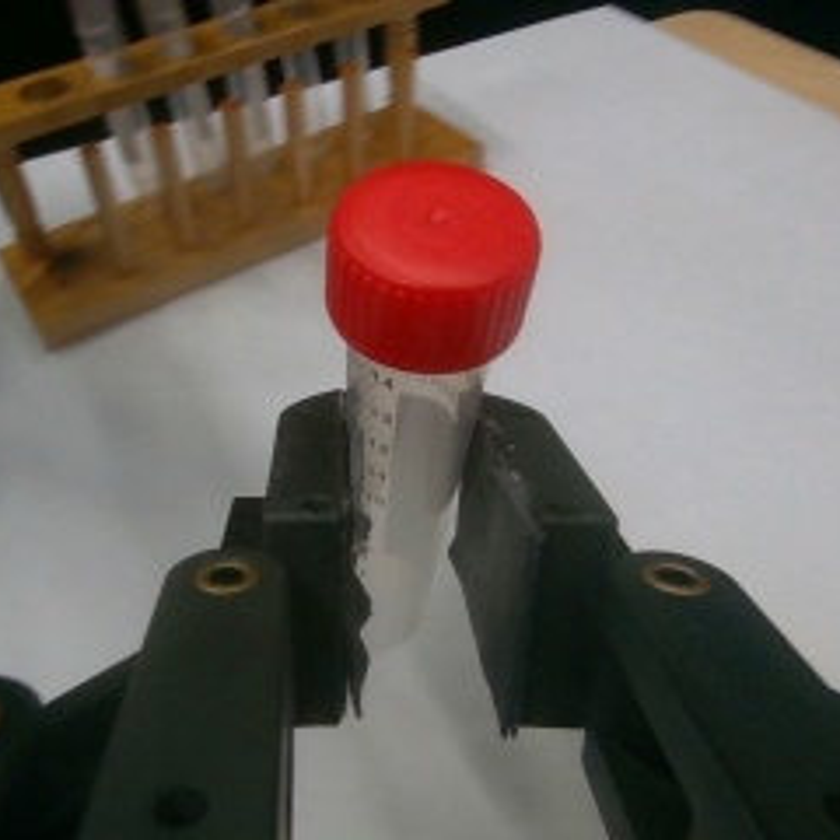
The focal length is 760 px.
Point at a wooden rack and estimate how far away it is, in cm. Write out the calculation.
Pixel: (103, 267)
Edges: (10, 221), (413, 50)
Apparent span = sqrt((413 - 10)^2 + (221 - 50)^2) = 438 px
Real span ≈ 21.0 cm
Distance = focal length * real span / apparent span = 760 * 21.0 / 438 = 36.4 cm
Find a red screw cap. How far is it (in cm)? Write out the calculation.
Pixel: (432, 236)
Edges: (330, 253), (531, 282)
Apparent span = sqrt((531 - 330)^2 + (282 - 253)^2) = 203 px
Real span ≈ 1.6 cm
Distance = focal length * real span / apparent span = 760 * 1.6 / 203 = 6.0 cm
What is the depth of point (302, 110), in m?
0.335
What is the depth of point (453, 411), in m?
0.075
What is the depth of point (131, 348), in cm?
32.6
